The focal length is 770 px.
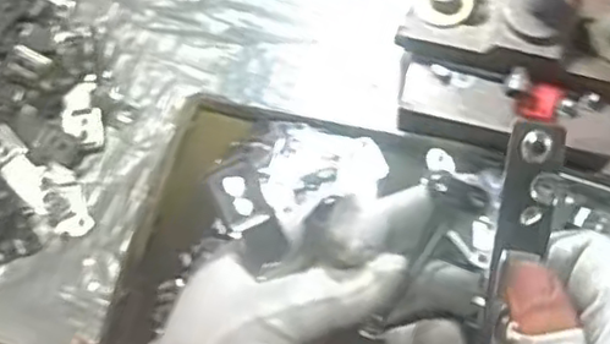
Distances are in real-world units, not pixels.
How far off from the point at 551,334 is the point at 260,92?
293 mm

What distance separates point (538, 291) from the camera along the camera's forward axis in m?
0.260

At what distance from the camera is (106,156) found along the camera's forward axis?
1.645 ft

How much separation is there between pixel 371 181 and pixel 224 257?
0.475 feet

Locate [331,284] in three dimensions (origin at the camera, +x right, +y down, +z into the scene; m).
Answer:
(0.010, 0.039, 0.268)

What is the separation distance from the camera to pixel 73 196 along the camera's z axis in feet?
1.617

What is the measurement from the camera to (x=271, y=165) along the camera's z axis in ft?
1.348

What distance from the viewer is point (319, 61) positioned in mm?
508

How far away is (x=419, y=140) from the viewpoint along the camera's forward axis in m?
0.411

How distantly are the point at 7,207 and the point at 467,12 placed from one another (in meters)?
0.301

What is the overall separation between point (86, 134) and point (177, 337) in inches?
10.19

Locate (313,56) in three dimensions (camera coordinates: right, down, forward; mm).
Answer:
(7, -77, 511)

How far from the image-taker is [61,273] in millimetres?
479

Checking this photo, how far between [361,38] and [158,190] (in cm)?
18.4

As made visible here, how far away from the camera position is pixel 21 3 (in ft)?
1.741

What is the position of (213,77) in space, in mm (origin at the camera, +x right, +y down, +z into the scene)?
(-60, -63, 517)

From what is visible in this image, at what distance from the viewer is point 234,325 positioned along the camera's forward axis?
26.2 centimetres
